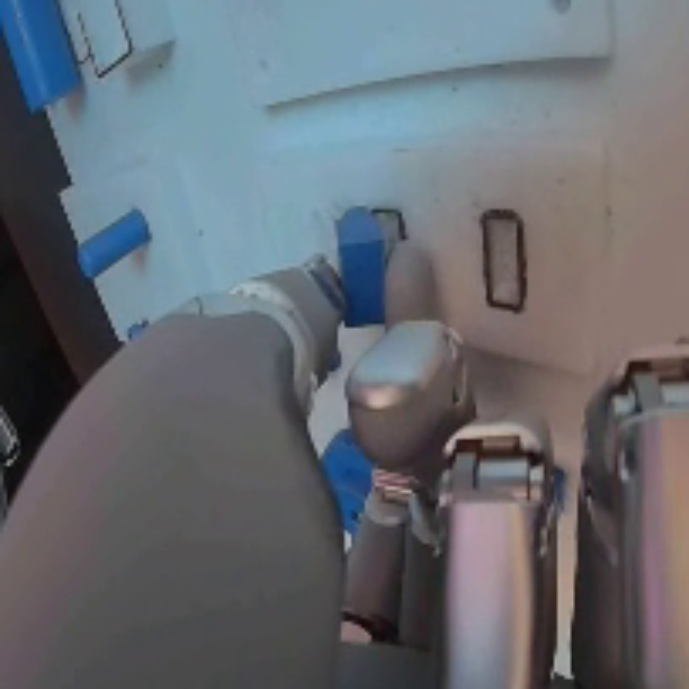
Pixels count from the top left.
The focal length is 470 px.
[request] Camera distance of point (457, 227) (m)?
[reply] 0.124
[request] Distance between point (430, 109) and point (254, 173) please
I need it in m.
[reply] 0.078
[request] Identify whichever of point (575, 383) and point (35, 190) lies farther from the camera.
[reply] point (35, 190)
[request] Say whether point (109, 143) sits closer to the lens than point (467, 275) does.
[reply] no
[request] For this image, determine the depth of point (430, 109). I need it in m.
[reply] 0.119
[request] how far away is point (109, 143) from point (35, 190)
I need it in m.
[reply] 0.193
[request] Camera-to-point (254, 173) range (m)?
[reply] 0.172
